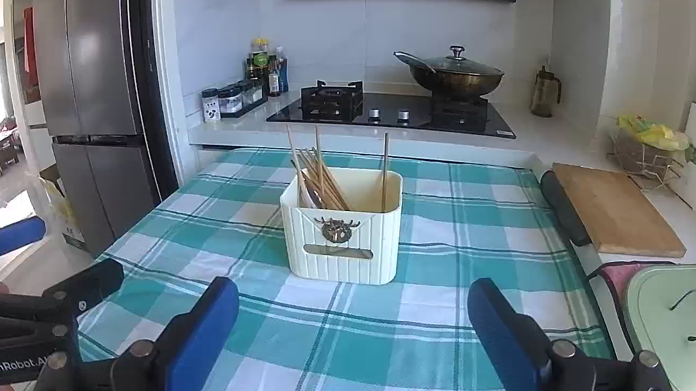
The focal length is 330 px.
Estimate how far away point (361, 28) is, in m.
1.261
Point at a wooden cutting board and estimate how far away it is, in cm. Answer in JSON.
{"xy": [618, 217], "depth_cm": 44.9}
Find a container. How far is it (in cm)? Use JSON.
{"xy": [331, 246], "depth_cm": 44.4}
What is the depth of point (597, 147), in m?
0.789
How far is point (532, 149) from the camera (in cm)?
78.1
